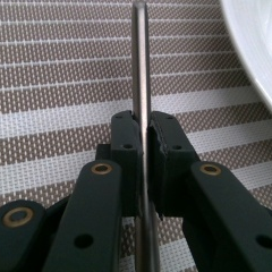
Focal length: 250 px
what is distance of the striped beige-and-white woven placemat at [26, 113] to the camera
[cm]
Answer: 10.5 cm
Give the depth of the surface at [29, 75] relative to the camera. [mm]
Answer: 112 mm
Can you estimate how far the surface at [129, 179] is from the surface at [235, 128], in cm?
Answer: 7.9 cm
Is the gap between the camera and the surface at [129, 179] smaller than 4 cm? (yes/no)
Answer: No
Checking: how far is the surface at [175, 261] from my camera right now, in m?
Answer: 0.100 m
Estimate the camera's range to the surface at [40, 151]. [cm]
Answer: 10.1 cm
